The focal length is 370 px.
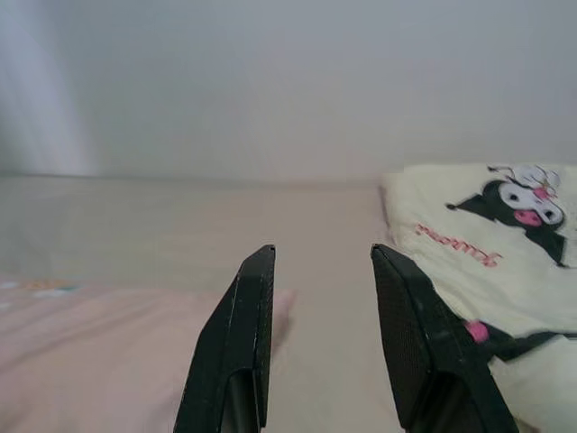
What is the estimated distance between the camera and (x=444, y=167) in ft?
2.697

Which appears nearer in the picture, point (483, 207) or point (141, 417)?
point (141, 417)

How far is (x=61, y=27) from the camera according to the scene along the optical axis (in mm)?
825

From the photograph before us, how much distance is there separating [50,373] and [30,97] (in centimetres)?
81.9

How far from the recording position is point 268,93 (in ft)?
2.769

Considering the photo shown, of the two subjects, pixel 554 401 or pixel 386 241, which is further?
pixel 386 241

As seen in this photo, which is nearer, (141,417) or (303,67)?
(141,417)

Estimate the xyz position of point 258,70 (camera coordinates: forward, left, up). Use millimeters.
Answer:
(823, 66, 322)

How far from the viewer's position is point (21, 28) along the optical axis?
83.5 cm

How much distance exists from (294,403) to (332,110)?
620 millimetres

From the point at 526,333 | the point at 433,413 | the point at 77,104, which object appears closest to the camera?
the point at 433,413

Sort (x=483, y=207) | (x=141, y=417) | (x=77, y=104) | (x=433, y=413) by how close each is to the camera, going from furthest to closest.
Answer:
(x=77, y=104)
(x=483, y=207)
(x=141, y=417)
(x=433, y=413)

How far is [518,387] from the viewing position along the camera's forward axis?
425 millimetres

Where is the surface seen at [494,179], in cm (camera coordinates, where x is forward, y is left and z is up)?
(77.1, -43.9, 7.2)

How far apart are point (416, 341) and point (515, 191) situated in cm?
80.9

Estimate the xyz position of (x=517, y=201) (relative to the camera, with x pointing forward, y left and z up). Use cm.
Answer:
(73.0, -46.3, 2.5)

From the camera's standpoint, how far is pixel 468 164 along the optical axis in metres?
0.819

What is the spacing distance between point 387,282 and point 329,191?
2.703 feet

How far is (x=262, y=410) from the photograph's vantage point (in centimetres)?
7.4

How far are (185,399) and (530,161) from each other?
1.014m

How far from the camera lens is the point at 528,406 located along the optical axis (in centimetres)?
42.0

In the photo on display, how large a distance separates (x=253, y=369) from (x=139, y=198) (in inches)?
36.35

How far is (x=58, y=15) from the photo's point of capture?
0.813 metres
